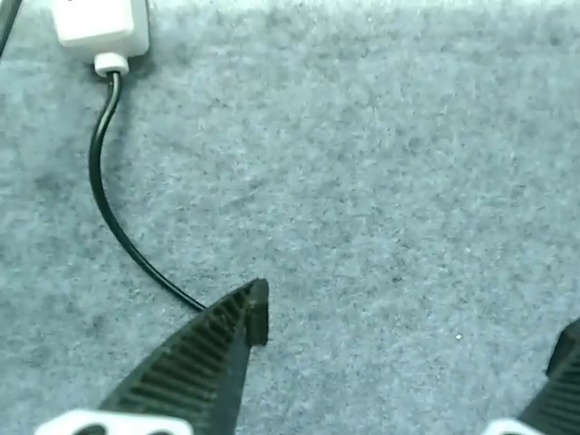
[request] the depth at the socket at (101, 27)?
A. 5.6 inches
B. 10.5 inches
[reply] A
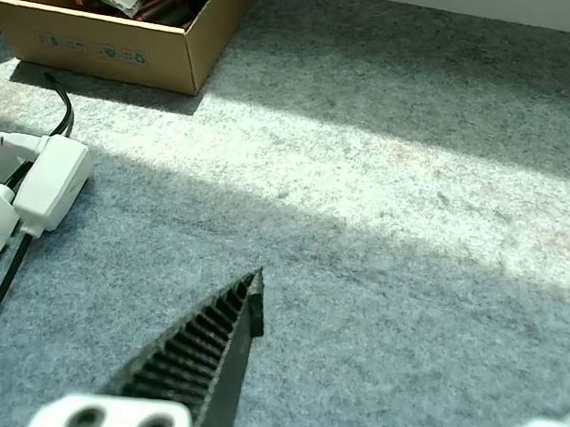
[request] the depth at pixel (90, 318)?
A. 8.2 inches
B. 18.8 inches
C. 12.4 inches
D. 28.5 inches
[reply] A
